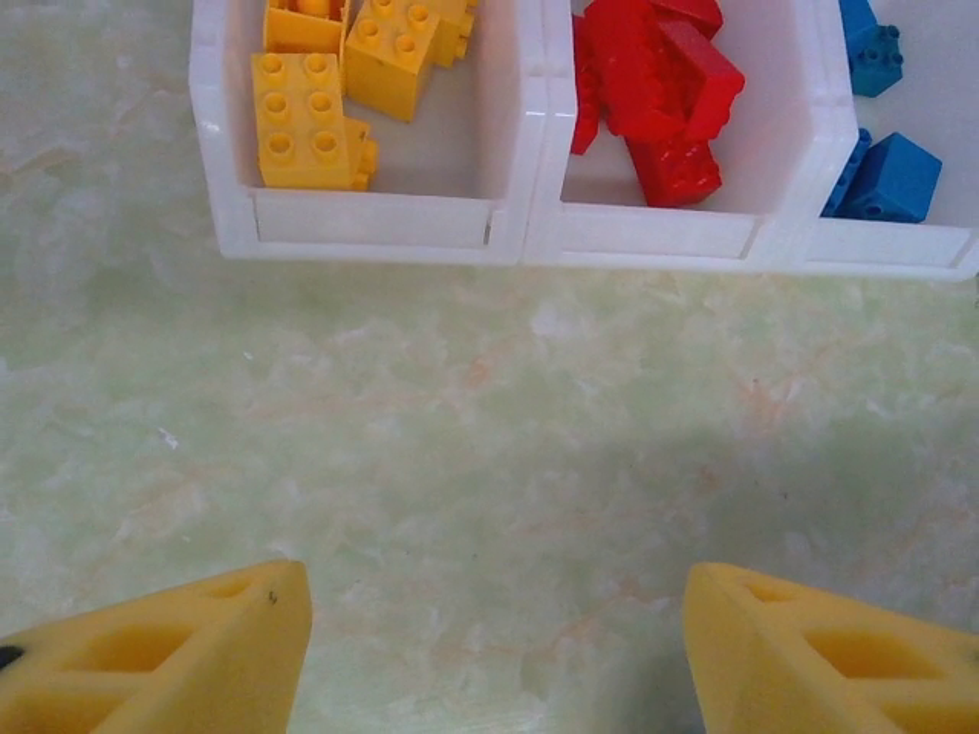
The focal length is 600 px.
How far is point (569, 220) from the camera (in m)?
0.249
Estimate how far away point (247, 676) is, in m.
0.073
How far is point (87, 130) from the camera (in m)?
0.258
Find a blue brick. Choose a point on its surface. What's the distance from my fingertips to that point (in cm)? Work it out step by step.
Where the fingertips would meet: at (496, 554), depth ≈ 9.5 cm
Blue brick: at (892, 190), depth ≈ 30.1 cm
Ahead = object depth − fingertip depth = 30.1 − 9.5 = 20.6 cm
Right of the fingertips ≈ 20.2 cm
Down from the fingertips ≈ -11.9 cm
Distance = √(ahead² + right² + down²) = √(20.6² + 20.2² + (-11.9)²) = 31.2 cm
